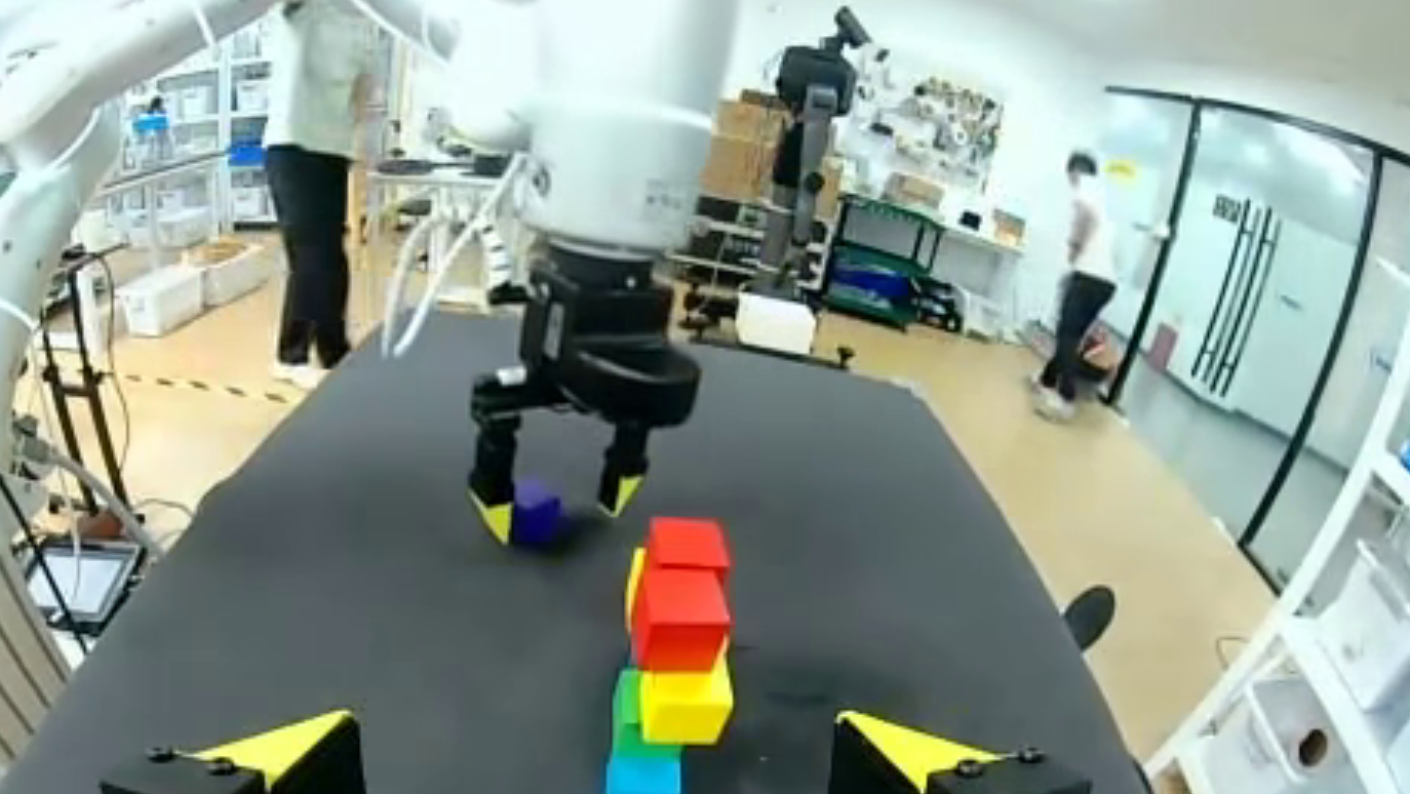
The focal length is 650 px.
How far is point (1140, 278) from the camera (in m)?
3.30
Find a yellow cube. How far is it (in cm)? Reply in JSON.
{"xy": [684, 703], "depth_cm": 23.9}
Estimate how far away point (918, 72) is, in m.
3.51
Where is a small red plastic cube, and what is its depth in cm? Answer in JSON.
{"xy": [678, 540], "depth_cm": 26.7}
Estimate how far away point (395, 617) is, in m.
0.36
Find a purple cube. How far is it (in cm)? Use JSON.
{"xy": [534, 503], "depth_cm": 42.6}
